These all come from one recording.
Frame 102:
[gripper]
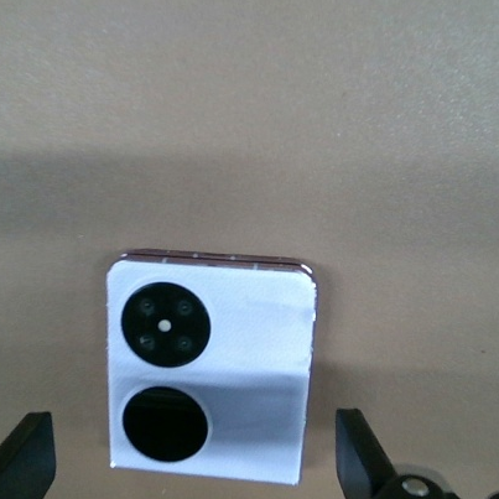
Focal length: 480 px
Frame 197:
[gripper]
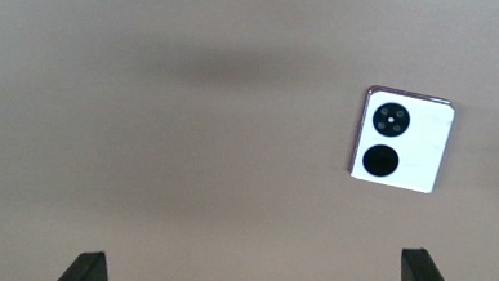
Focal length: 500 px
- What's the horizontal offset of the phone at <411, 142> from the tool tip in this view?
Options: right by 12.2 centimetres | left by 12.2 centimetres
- right by 12.2 centimetres
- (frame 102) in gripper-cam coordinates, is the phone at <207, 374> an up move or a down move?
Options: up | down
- up
